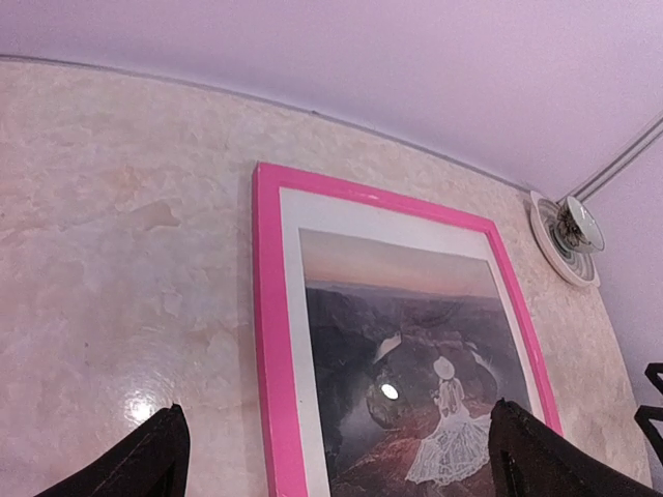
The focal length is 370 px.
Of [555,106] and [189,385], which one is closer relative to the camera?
[189,385]

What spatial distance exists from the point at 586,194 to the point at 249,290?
804 mm

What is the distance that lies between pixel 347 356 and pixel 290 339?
4.9 cm

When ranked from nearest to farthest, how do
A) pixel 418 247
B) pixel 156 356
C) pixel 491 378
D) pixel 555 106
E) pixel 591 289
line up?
pixel 156 356, pixel 491 378, pixel 418 247, pixel 555 106, pixel 591 289

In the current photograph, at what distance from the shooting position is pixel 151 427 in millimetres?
79

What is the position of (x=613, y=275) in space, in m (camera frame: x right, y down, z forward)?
(0.618, 0.058, 0.638)

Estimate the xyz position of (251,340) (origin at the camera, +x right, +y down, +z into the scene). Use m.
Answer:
(-0.060, 0.067, 0.261)

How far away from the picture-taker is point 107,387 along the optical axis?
7.61 inches

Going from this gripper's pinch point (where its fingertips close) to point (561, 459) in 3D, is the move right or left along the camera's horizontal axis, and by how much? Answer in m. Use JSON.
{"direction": "right", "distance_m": 0.048}

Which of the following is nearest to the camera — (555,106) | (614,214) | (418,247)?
(418,247)

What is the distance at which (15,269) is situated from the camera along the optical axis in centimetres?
19.5

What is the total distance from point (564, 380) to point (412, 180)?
34.5cm

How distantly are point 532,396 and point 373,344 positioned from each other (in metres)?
0.22

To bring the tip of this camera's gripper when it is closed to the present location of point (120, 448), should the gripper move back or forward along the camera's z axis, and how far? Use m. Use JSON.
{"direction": "back", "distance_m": 0.027}

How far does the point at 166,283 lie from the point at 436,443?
0.26 meters

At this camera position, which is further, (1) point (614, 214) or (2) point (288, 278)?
(1) point (614, 214)

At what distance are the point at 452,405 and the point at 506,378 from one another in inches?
3.54

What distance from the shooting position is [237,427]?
22.1cm

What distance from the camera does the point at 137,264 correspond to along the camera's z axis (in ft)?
0.81

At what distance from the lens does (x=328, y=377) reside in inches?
10.50

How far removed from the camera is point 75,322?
0.667ft

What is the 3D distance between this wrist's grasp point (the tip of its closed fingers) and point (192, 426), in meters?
0.16

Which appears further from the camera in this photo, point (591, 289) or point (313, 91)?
point (591, 289)

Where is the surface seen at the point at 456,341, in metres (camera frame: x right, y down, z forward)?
(0.126, 0.093, 0.350)

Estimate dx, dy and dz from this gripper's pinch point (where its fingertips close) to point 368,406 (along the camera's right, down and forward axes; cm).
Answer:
(2.7, 7.3, 17.5)

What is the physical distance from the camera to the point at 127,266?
24.3cm

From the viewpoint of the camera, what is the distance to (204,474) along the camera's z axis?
0.19 metres
